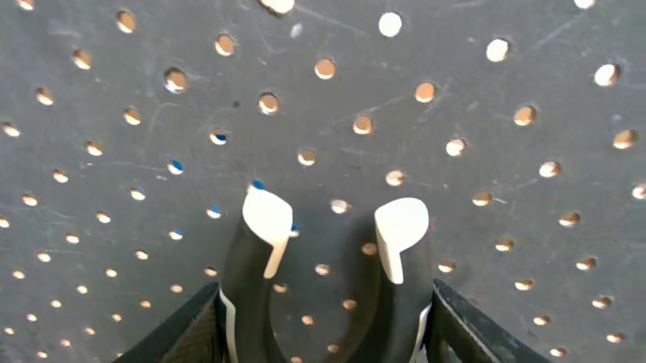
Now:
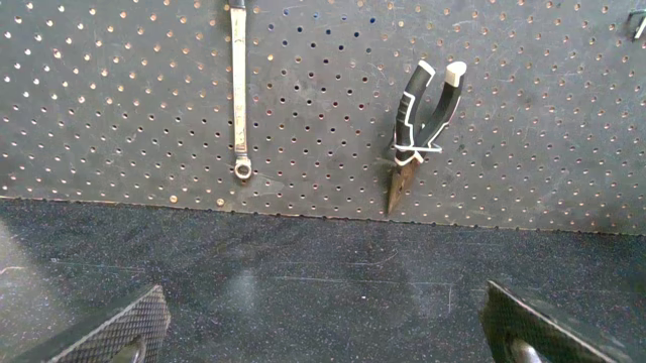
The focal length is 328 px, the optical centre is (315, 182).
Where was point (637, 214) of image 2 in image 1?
out of view
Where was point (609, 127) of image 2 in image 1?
out of view
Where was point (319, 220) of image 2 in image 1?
out of view
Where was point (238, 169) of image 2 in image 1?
out of view
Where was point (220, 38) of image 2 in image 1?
out of view
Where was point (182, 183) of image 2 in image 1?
out of view
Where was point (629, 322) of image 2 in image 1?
out of view
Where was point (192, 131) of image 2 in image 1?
out of view
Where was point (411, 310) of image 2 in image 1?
out of view
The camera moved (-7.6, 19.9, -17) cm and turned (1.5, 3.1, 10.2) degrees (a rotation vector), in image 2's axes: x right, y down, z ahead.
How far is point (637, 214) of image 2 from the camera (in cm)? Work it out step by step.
Same point in image 1: out of view, so can't triangulate
Depth: about 38.2 cm
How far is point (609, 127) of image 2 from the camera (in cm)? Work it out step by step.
Same point in image 1: out of view, so can't triangulate
Depth: about 33.7 cm
